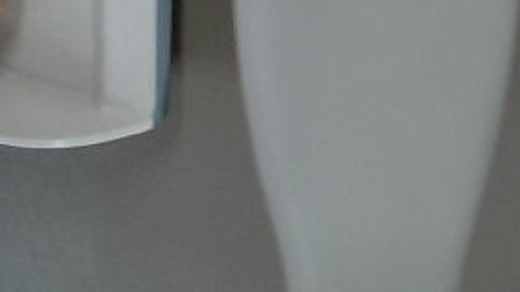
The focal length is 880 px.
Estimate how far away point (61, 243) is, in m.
0.349
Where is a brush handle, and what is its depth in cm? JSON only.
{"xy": [399, 31], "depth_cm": 11.2}
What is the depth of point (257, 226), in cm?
30.5
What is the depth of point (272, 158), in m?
0.110
